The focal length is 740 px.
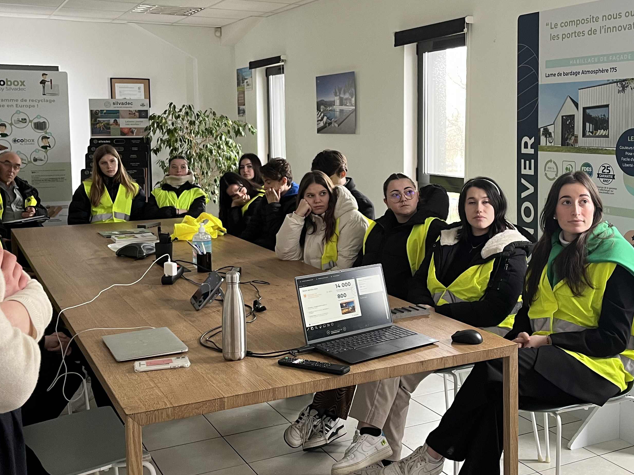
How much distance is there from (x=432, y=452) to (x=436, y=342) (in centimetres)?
53

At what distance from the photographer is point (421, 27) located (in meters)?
5.79

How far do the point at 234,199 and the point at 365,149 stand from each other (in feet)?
5.54

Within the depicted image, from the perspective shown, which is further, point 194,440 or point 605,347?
point 194,440

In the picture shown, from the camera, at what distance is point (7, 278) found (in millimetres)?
1230

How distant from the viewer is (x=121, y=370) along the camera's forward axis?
2218 mm

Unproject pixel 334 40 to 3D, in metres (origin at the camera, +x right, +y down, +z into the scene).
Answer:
(0.18, -1.96, 7.26)

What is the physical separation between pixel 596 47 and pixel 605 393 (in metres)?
1.66

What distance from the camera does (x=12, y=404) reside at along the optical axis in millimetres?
1089

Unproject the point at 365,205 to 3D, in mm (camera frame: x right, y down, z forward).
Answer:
(336, -217, 4989)

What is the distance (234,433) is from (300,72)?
16.9ft

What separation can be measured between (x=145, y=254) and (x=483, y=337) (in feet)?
7.87

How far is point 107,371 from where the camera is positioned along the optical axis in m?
2.21

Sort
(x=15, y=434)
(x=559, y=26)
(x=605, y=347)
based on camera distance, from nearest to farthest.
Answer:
(x=15, y=434) < (x=605, y=347) < (x=559, y=26)

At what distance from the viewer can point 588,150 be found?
3429 mm

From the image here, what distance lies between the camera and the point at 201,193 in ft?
21.0

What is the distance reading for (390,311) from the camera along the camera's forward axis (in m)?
2.73

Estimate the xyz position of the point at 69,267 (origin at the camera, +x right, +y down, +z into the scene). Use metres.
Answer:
(-1.31, 0.16, 4.05)

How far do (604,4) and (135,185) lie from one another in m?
4.28

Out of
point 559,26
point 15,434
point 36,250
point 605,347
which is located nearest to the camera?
point 15,434

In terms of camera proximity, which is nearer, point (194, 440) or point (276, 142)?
point (194, 440)

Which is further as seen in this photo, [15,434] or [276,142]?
[276,142]

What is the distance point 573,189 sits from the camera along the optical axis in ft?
9.19
